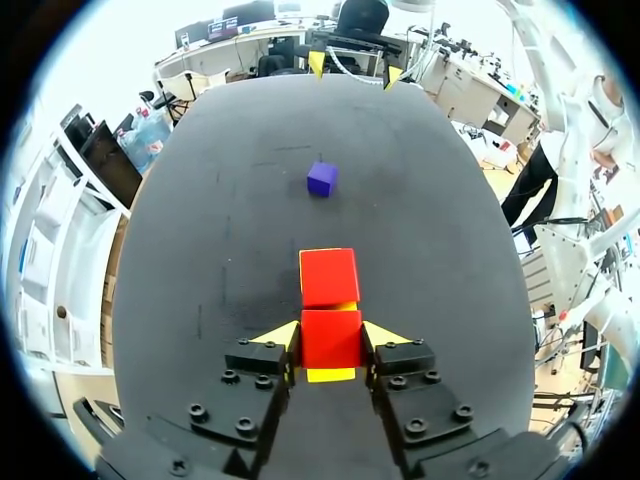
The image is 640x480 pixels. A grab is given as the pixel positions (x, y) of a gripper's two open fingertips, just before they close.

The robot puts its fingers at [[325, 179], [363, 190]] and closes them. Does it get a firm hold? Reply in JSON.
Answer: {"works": false, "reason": "finger_hits_object"}

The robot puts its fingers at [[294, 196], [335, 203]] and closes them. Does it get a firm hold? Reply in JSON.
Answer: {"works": false, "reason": "slips"}

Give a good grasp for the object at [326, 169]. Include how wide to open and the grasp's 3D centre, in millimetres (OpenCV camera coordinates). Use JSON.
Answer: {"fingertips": [[303, 178], [341, 188]], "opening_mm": 54, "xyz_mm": [-10, -84, 278]}

